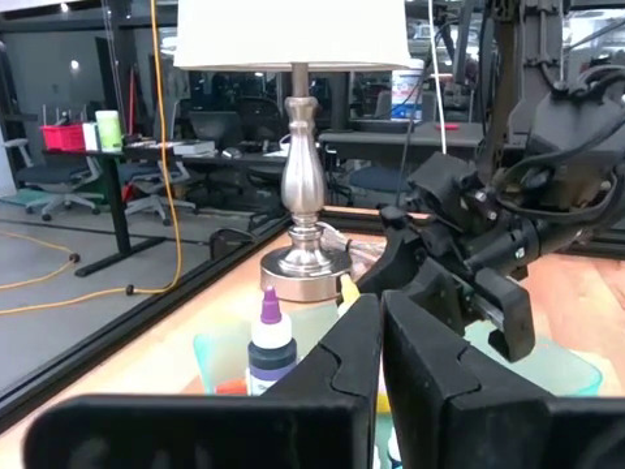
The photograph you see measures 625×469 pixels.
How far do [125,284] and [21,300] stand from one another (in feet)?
1.456

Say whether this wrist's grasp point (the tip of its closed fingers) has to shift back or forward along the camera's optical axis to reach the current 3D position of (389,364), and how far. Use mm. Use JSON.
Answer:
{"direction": "back", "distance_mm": 19}

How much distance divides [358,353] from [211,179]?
10.607 ft

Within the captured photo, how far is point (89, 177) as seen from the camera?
3.441 meters

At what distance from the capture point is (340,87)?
48.35 inches

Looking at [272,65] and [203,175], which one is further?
[203,175]

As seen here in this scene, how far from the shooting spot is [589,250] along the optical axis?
640mm

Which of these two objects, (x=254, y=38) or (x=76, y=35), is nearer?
(x=254, y=38)

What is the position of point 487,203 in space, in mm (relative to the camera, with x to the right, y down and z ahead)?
(123, -21, 288)

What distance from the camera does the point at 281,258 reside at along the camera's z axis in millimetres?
565

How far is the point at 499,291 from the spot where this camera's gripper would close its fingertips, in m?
0.169

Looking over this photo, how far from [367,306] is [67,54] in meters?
4.016

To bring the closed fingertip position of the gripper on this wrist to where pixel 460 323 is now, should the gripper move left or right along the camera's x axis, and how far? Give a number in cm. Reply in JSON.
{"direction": "right", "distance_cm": 8.5}

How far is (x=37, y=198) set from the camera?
3480mm

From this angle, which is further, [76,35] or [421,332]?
[76,35]

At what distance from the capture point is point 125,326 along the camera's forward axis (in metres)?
0.447

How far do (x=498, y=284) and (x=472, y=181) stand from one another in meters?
0.077

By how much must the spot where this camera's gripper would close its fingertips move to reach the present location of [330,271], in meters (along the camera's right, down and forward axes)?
(0.005, 0.027, 0.425)

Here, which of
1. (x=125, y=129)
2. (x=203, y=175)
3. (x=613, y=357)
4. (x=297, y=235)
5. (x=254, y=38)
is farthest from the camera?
(x=203, y=175)

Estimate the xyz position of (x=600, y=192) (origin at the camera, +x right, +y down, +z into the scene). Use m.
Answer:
(0.195, -0.029, 0.270)

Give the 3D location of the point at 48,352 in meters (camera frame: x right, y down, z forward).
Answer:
(-0.989, 0.445, 1.646)

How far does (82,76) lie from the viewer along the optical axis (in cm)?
336.4

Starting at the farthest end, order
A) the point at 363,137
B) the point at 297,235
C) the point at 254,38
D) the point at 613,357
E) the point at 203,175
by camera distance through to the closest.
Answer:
the point at 203,175, the point at 363,137, the point at 297,235, the point at 254,38, the point at 613,357

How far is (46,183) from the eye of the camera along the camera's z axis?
3.507 meters

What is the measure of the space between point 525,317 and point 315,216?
33.4 cm

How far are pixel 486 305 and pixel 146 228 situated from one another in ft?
9.798

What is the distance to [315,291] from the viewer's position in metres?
0.522
